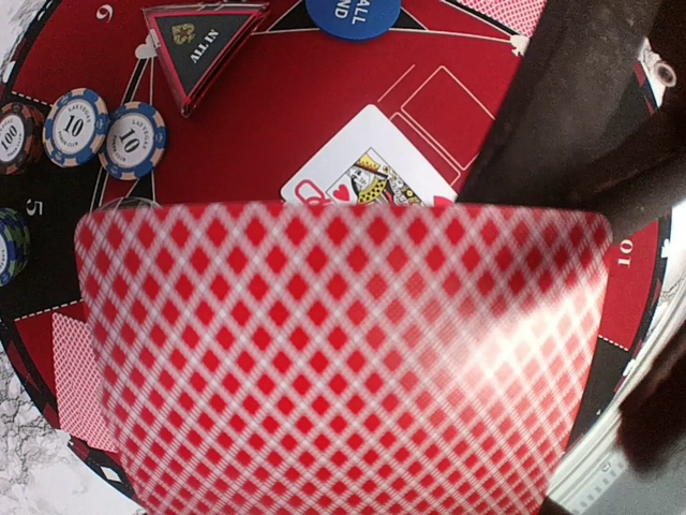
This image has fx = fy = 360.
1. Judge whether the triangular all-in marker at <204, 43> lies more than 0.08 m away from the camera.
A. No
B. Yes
B
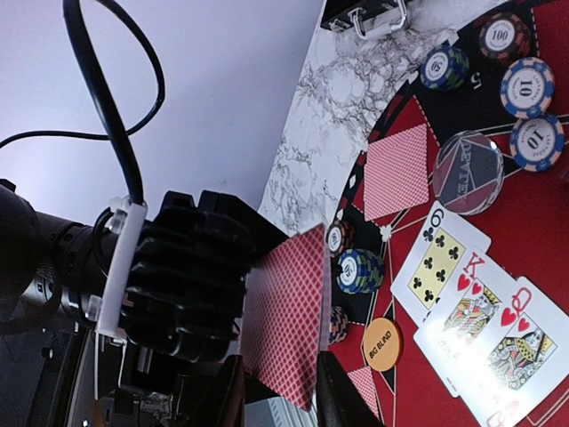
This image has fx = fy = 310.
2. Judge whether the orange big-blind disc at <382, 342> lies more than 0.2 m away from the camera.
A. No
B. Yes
B
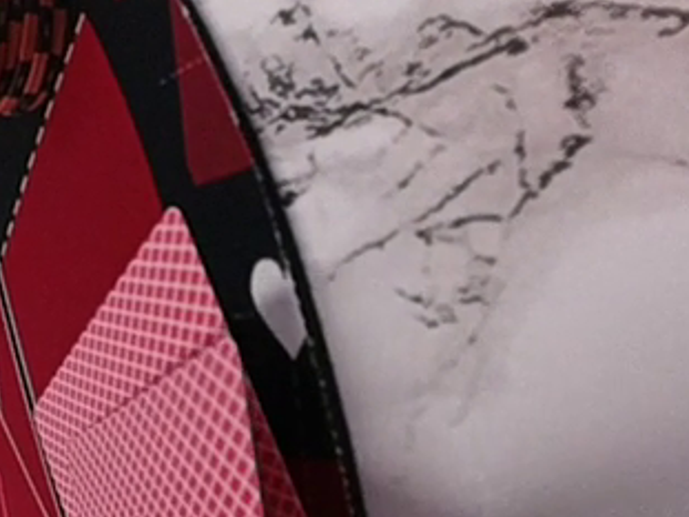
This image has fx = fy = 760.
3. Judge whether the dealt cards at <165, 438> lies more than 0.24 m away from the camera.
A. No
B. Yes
A
